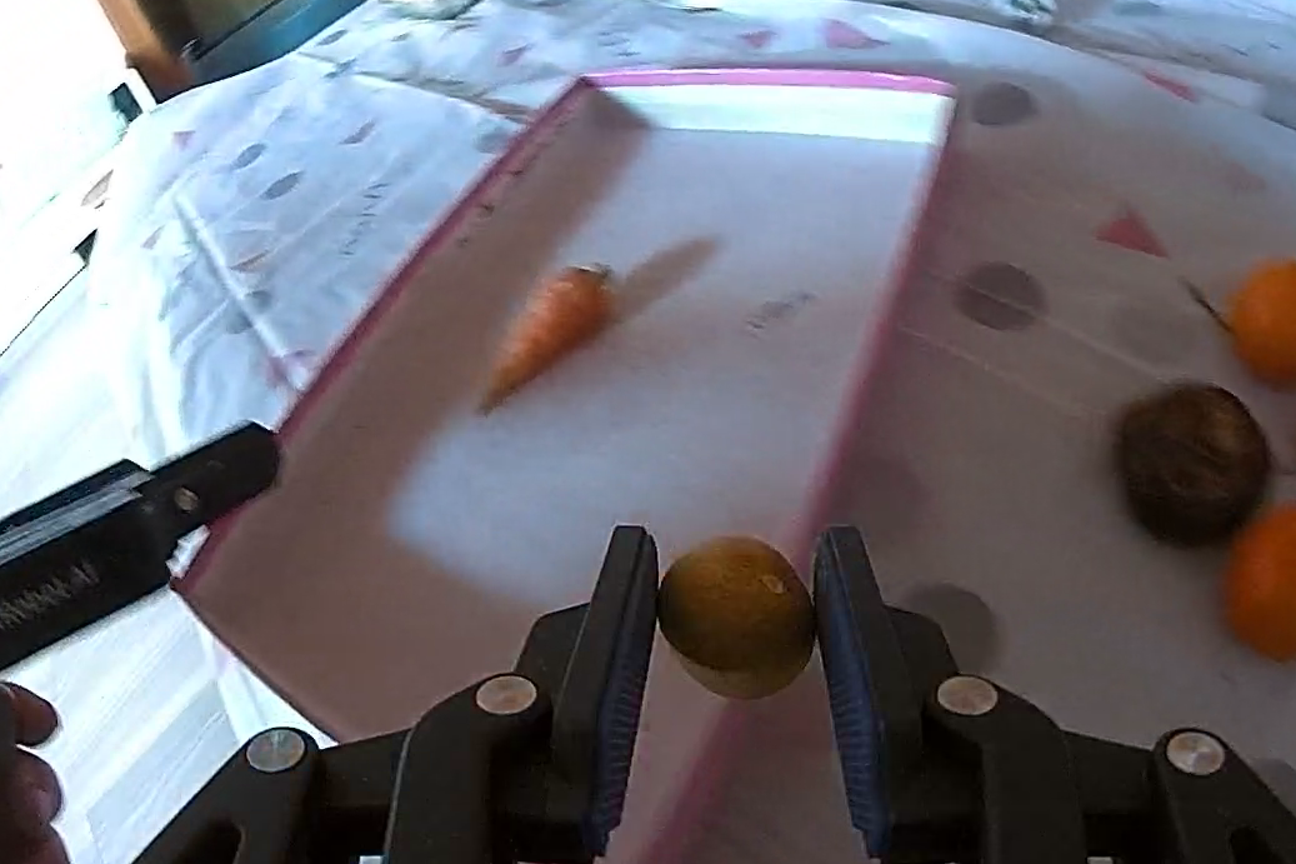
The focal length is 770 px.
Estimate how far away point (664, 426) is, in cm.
24.2
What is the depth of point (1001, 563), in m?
0.192
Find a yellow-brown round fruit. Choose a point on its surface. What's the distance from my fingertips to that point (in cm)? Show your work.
Where the fingertips would meet: pixel (737, 555), depth ≈ 12.9 cm
Yellow-brown round fruit: pixel (736, 612), depth ≈ 11.0 cm
Forward = object depth − fingertip depth = 11.0 − 12.9 = -1.9 cm
Right of the fingertips ≈ 0.0 cm
Down from the fingertips ≈ 0.3 cm
Total distance = √(forward² + right² + down²) = √((-1.9)² + 0.0² + 0.3²) = 1.9 cm
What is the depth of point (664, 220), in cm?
31.1
